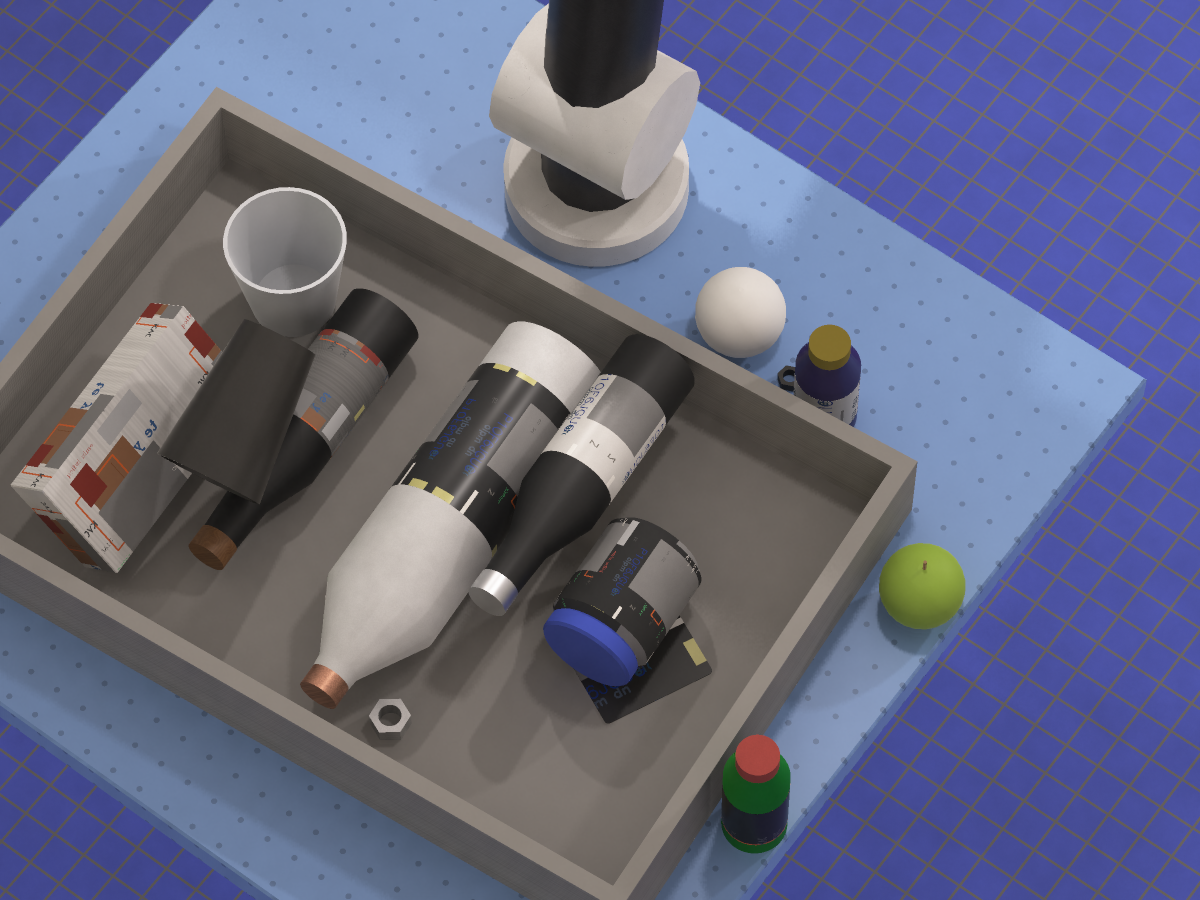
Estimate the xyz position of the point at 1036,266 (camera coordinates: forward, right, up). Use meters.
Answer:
(3.958, 0.397, 0.167)

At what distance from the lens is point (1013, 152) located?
4.015 m

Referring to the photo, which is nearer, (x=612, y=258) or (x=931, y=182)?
(x=612, y=258)

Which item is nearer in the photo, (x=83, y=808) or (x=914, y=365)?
(x=914, y=365)

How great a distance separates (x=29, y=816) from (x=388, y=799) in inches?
31.32

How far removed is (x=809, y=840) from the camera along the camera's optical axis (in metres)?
3.696

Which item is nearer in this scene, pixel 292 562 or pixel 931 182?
pixel 292 562

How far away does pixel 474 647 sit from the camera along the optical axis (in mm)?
3088

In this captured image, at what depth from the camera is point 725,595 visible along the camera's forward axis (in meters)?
3.105

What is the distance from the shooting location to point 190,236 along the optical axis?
3.250 metres

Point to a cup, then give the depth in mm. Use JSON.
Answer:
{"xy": [287, 258], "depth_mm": 3226}

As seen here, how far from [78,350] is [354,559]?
310 mm

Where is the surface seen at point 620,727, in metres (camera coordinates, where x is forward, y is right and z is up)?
(3.058, 0.014, -0.195)

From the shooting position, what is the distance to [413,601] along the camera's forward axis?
9.904ft

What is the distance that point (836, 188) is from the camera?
10.717 feet

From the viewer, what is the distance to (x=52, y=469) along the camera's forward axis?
3.054 meters

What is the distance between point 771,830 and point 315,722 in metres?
0.322

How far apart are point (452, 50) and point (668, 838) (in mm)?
705
